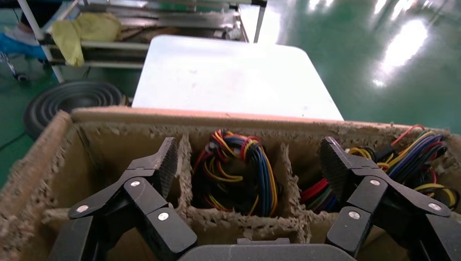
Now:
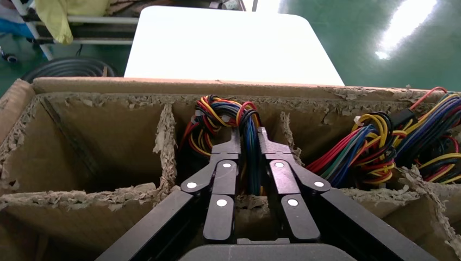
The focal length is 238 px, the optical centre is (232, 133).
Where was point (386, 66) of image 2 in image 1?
[382, 94]
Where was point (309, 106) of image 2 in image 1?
[306, 139]
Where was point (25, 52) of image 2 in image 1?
[36, 72]
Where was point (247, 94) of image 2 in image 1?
[252, 127]
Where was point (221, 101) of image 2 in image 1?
[233, 136]
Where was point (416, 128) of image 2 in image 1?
[398, 161]
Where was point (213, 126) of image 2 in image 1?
[225, 156]
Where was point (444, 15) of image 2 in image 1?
[435, 48]
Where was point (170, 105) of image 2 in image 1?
[188, 136]
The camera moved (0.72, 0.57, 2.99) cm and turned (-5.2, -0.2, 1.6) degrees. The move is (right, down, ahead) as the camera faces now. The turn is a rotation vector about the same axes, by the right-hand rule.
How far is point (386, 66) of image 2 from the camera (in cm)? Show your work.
Same point in image 1: (382, 94)
Lens distortion: small
Corrected for the turn = (382, 94) rotated by (5.2, 0.2, -1.6) degrees = (385, 67)
Shift in x = 385 - 386 = -1 px, too small to triangulate
Estimated depth ≈ 197.7 cm
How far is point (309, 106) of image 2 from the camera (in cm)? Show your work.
Same point in image 1: (306, 139)
Lens distortion: small
Corrected for the turn = (306, 139) rotated by (5.2, 0.2, -1.6) degrees = (307, 115)
Shift in y = 115 - 106 = 9 px, too small to triangulate
Estimated depth ≈ 20.8 cm
